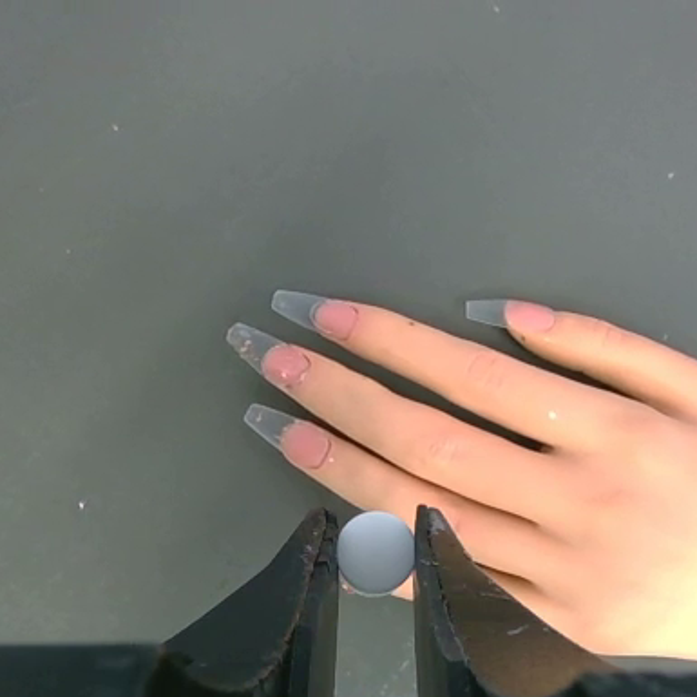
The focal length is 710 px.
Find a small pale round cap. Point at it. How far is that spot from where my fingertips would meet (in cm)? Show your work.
Where the fingertips would meet: at (375, 526), depth ≈ 14.9 cm
Small pale round cap: at (373, 551), depth ≈ 13.3 cm
Forward = object depth − fingertip depth = 13.3 − 14.9 = -1.6 cm
Right of the fingertips ≈ 0.0 cm
Down from the fingertips ≈ 0.3 cm
Total distance = √(forward² + right² + down²) = √((-1.6)² + 0.0² + 0.3²) = 1.6 cm
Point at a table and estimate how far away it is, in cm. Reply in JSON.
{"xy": [55, 218], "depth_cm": 17.5}
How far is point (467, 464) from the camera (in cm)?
17.8
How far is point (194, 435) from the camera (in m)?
0.182
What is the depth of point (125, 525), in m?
0.179
